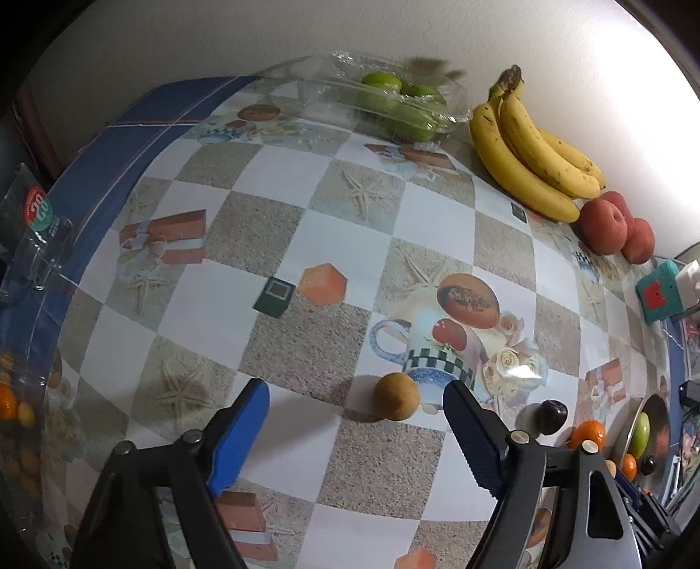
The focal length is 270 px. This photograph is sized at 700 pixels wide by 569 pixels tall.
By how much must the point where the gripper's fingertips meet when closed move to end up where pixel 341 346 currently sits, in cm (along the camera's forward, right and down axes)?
(3.0, -0.8, -1.2)

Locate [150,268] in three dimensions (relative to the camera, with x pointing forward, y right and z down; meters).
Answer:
(0.158, -0.154, -0.030)

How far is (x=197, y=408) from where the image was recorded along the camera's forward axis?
0.134m

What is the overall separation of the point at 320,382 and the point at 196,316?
91 millimetres

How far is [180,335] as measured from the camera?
14.7cm

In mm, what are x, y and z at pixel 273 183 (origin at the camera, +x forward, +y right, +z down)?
(193, -65, -101)

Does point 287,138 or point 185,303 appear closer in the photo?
point 185,303

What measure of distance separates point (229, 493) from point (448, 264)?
0.215 metres

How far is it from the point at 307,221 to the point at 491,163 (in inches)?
7.80

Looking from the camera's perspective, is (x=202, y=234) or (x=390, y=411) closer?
(x=390, y=411)

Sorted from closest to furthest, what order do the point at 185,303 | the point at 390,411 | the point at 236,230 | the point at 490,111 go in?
the point at 390,411 < the point at 185,303 < the point at 236,230 < the point at 490,111

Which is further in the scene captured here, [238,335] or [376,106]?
[376,106]

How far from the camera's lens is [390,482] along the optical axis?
0.443 feet

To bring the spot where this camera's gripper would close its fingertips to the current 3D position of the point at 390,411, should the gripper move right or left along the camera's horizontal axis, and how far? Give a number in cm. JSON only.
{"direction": "right", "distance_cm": 1.9}

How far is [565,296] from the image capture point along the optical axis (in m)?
0.200

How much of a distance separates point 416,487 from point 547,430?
106 mm

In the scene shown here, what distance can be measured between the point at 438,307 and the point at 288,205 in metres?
0.132

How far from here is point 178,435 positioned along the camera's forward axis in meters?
0.126

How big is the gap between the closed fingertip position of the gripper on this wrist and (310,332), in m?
0.045

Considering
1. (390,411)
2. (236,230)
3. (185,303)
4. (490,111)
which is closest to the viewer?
(390,411)

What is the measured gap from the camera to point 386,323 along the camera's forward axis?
169 mm

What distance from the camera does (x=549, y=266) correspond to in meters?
0.208

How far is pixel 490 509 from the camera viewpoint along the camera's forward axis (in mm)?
132

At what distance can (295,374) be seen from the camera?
15.1 centimetres

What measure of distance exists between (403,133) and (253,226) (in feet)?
0.586

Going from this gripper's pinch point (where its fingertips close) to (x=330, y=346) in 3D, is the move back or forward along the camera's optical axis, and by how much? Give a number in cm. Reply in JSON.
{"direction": "forward", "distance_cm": 2.9}

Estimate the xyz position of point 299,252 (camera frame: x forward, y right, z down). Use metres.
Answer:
(0.178, -0.037, -0.038)
